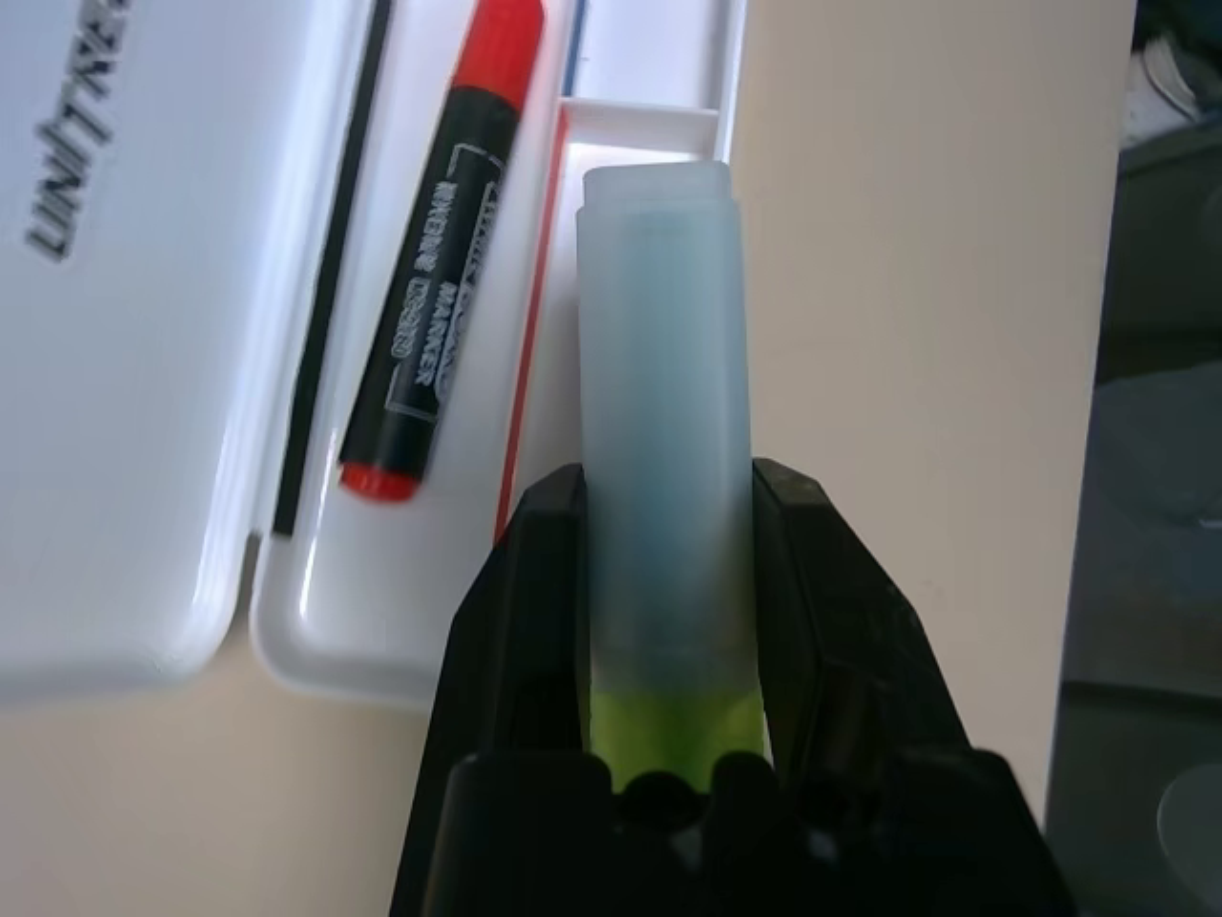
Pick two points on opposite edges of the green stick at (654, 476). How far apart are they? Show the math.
Physical size ≈ 2.5 cm
Opposite edges: (585, 480), (751, 472)
Size in pixels = √((751 − 585)² + (480 − 472)²) = 166 px
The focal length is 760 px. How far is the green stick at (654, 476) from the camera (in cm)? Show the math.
Depth = focal length × physical size / size in pixels = 760 × 2.5 / 166 = 11.4 cm
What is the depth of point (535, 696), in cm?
7.9
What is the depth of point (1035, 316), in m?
0.172
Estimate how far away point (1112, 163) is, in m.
0.176
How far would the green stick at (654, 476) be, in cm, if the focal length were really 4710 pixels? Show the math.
Depth = focal length × physical size / size in pixels = 4710 × 2.5 / 166 = 70.9 cm
